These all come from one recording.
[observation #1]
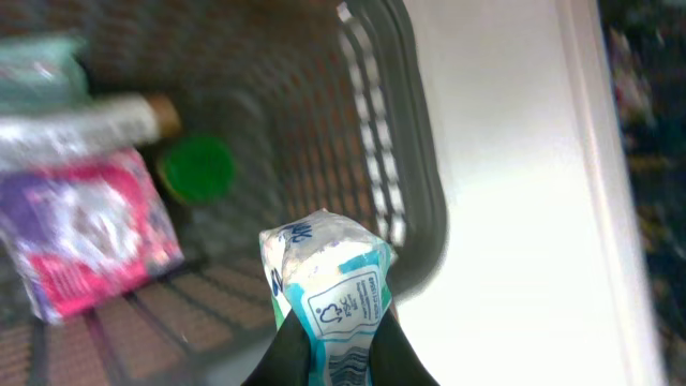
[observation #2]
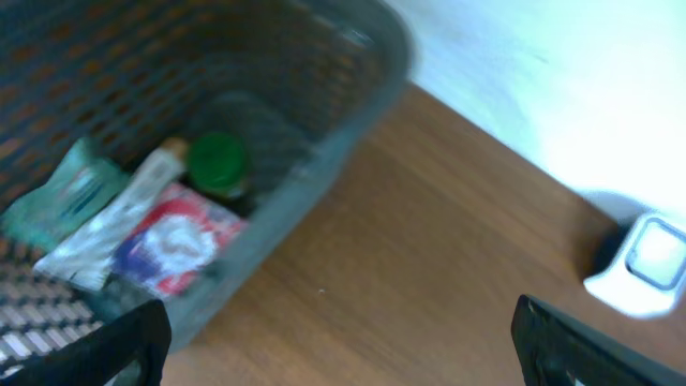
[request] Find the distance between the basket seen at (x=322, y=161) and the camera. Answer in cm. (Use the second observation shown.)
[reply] 24.9
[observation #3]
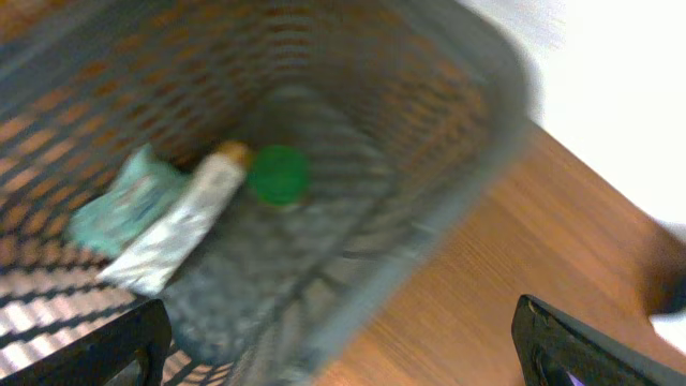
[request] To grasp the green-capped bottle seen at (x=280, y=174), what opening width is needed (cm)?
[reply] 7.0
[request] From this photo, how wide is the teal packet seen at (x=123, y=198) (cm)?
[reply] 5.8
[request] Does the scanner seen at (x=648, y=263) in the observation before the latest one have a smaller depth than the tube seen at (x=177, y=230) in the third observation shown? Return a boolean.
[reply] False
